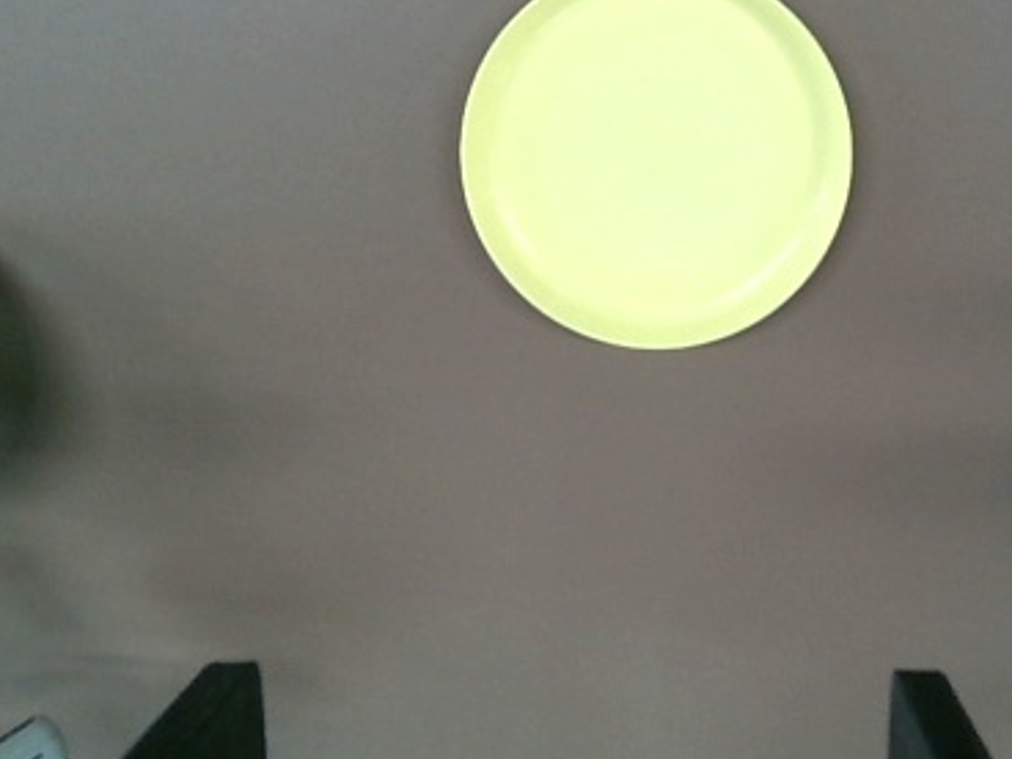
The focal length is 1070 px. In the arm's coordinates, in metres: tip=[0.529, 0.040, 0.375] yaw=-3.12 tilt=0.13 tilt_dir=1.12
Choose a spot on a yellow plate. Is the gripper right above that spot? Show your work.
Yellow plate: at (655, 125)
Going straight down, the gripper lands at: (672, 255)
Error right in the image ≈ -0.008 m
Error up in the image ≈ 0.064 m
Image right, in the arm's axes = (cos(yaw), sin(yaw)) = (cos(-3.12), sin(-3.12)) = (-1.000, -0.022)
Image up, in the arm's axes = (-sin(yaw), cos(yaw)) = (0.022, -1.000)
Move = error right · image right + error up · image up = -0.008 · (-1.000, -0.022) + 0.064 · (0.022, -1.000) = (0.009, -0.064) m
New position = tip + move = (0.529, 0.040) + (0.009, -0.064) = (0.538, -0.024) m
Distance to move = √(0.009² + (-0.064)²) = 0.065 m
Lined up (within 0.02 m)? 0.065 ≥ 0.02, so no
